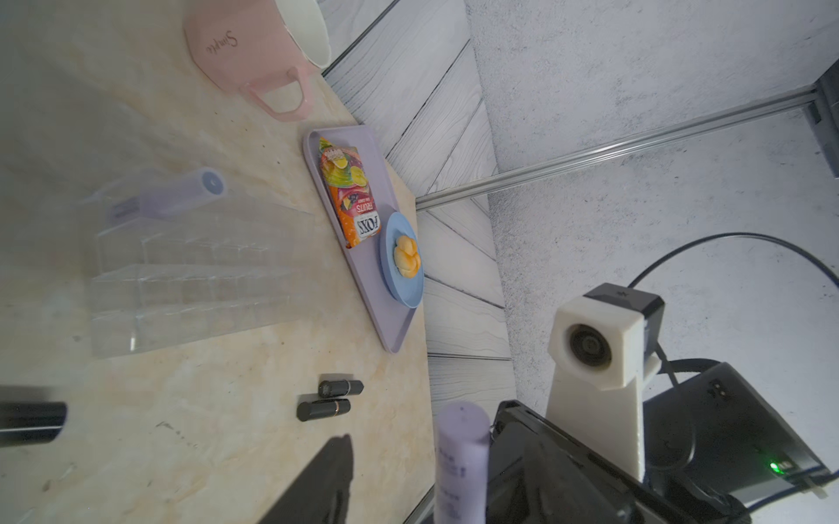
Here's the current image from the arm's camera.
Input: sideways and vertical correction to aim the gripper at the pink mug (mm)?
Output: About 149 mm left and 137 mm up.
Input: how far forward must the claw go to be level with the organizer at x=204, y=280
Measure in mm.
Output: Roughly 163 mm ahead of the tips.
Input: Checking: how far is the pink mug from my camera right now (mm)?
Output: Estimated at 250 mm.
Input: The organizer — left of the gripper or not?
Output: Yes.
